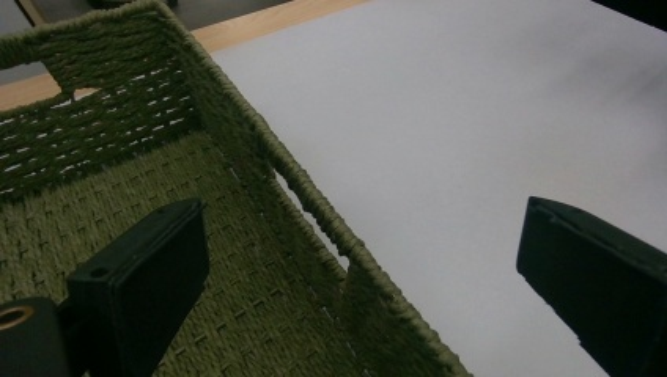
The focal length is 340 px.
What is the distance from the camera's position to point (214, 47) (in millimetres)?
447

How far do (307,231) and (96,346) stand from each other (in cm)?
13.3

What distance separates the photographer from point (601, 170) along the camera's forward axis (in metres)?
0.33

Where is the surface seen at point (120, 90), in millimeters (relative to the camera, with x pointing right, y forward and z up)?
(-168, 267, 78)

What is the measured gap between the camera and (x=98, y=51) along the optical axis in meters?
0.24

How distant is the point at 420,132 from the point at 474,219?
0.349ft

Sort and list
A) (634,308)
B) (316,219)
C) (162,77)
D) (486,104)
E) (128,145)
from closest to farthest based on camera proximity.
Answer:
(634,308) → (316,219) → (162,77) → (128,145) → (486,104)

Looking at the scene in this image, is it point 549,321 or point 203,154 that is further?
point 203,154

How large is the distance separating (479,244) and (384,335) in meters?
0.16

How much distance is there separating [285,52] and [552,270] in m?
0.40

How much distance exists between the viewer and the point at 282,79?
38.8 cm

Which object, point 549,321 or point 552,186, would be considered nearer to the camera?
point 549,321

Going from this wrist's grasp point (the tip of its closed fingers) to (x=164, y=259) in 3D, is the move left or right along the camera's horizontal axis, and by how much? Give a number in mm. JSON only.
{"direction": "left", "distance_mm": 45}

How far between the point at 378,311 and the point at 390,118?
254 mm

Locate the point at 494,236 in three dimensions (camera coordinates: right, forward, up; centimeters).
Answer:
(13.2, 27.8, -3.9)

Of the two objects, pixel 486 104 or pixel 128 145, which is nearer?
pixel 128 145

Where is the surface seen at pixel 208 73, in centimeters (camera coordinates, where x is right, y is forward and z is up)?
(-7.5, 20.3, 6.9)

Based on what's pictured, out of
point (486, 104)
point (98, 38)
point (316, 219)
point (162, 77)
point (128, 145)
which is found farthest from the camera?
point (486, 104)

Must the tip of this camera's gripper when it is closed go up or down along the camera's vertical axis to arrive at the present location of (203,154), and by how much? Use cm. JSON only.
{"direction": "up", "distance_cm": 3.8}

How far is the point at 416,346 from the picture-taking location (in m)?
0.12

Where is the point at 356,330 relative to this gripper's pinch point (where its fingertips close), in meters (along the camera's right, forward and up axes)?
(0.003, 0.071, -0.069)

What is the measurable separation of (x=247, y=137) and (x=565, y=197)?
0.931 ft

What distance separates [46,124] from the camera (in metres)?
0.25

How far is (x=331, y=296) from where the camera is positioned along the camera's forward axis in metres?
0.20

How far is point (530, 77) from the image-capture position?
41.2 centimetres

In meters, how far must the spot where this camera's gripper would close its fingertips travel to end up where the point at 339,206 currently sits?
0.17

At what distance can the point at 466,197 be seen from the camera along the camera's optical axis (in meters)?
0.30
